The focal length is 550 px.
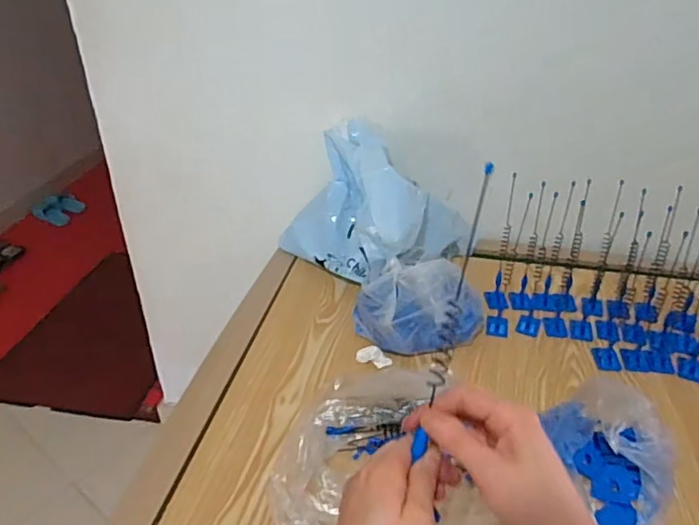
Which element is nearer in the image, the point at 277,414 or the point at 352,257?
the point at 277,414

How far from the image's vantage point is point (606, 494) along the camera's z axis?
658 millimetres

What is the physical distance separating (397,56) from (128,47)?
0.558 metres

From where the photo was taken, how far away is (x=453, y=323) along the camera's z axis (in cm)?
84.5

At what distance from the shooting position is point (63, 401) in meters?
2.098

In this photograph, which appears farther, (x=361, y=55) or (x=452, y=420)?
(x=361, y=55)

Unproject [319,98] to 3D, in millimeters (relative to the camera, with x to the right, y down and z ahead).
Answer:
(-63, -356, 1183)

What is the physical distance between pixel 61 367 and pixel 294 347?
161.3cm

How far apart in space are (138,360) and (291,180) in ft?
4.002

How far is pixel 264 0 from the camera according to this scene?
3.443 feet

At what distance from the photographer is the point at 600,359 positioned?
83.7cm

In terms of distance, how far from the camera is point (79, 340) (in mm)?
2157

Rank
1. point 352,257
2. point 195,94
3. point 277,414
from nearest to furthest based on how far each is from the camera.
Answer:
point 277,414, point 352,257, point 195,94

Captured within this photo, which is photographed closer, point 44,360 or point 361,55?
point 361,55

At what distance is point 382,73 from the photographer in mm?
1121

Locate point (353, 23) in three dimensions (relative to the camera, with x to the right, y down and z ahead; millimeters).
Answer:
(9, -468, 1066)

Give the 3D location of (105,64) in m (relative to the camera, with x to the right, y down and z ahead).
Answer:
(-0.515, -0.420, 1.167)

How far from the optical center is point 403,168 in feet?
3.947

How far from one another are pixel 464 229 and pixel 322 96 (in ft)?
1.380

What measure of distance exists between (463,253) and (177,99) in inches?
27.93

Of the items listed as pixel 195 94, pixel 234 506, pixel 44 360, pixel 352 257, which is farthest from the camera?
pixel 44 360

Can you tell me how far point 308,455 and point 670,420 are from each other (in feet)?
1.639

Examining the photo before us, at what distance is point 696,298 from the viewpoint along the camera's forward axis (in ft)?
2.783
